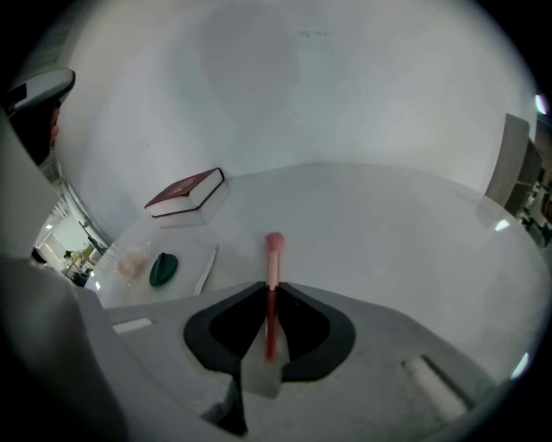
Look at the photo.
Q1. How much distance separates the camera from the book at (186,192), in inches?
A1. 10.0 in

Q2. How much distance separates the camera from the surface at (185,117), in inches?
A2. 10.3 in

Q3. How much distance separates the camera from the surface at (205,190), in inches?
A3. 12.0 in

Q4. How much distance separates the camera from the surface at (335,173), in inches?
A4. 10.2 in

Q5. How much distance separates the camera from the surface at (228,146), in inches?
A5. 12.3 in

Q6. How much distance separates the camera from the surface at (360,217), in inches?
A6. 6.2 in

